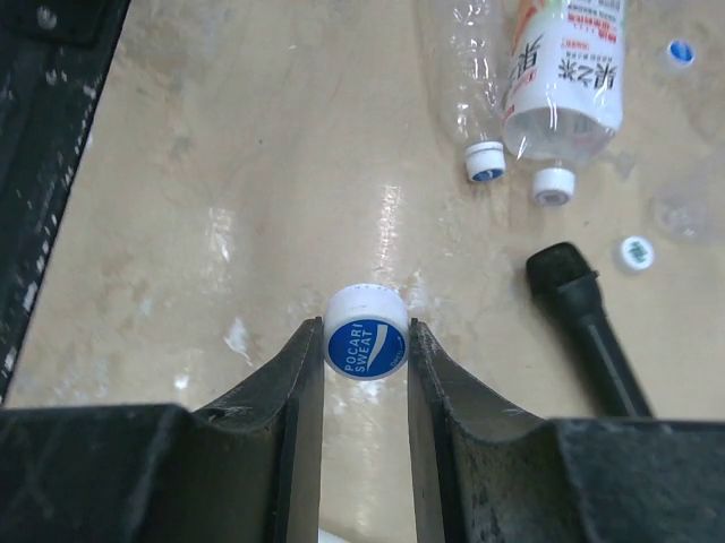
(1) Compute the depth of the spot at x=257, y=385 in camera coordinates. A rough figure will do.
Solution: about 89 mm
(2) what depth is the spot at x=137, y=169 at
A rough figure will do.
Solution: about 341 mm
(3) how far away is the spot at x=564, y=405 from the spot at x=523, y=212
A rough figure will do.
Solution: about 159 mm
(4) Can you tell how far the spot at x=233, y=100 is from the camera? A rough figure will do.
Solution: about 368 mm
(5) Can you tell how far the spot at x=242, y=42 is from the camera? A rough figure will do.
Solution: about 384 mm
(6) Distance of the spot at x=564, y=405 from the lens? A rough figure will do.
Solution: about 336 mm
